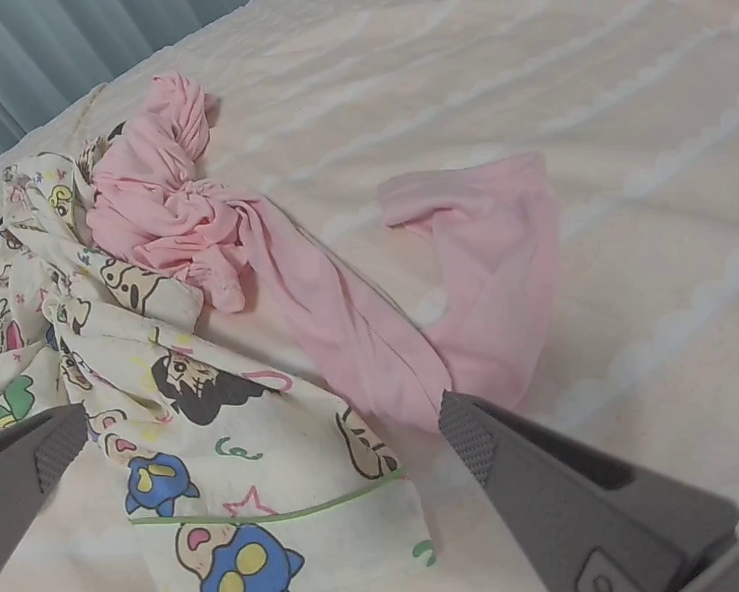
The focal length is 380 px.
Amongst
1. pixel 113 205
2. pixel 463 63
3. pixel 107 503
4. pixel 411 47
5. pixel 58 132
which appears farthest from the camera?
pixel 58 132

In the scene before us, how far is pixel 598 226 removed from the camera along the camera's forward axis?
0.660ft

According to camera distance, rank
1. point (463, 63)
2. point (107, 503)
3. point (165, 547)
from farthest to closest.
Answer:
point (463, 63), point (107, 503), point (165, 547)

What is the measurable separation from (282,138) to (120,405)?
10.04 inches

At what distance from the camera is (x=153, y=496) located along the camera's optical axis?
0.508ft

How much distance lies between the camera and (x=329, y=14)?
45.4cm

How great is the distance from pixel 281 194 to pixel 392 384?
0.167 metres

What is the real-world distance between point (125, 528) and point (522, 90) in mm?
391

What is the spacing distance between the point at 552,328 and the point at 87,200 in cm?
31.7

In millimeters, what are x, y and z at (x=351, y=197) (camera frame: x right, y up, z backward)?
(-11, 66, -253)

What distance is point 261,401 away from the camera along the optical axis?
6.60 inches

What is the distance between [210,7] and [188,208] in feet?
3.643

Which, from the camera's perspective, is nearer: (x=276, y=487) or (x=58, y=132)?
(x=276, y=487)

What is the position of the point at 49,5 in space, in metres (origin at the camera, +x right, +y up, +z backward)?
(-0.908, 0.850, -0.628)

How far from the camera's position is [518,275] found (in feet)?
0.623

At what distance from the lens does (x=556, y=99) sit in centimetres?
25.9

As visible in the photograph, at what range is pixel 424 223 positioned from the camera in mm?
224

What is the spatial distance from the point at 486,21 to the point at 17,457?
0.470 metres

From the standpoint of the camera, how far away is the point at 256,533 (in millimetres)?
150

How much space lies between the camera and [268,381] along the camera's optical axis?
0.173m

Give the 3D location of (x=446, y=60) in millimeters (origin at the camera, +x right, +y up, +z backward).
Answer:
(84, 212, -319)

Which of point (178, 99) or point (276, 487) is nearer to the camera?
point (276, 487)

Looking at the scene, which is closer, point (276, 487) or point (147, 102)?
point (276, 487)
